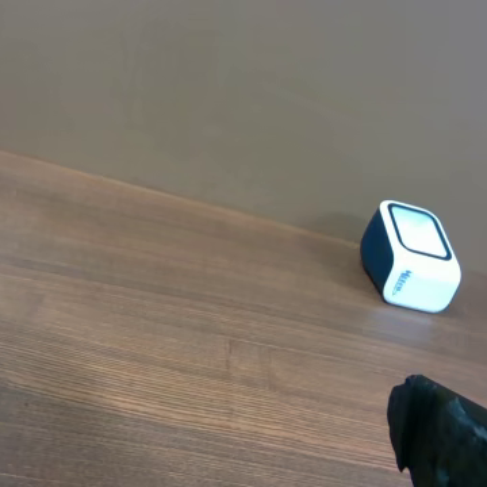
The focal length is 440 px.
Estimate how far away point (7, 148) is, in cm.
60.5
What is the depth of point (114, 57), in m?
0.541
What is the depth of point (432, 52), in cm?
52.4
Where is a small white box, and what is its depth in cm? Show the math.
Location: (411, 254)
Edge pixels: (360, 244), (461, 269)
Size in pixels = √((461 − 360)² + (269 − 244)²) = 104 px
Real size ≈ 12.3 cm
Depth = focal length × real size ÷ size in pixels = 440 × 12.3 ÷ 104 = 52.0 cm
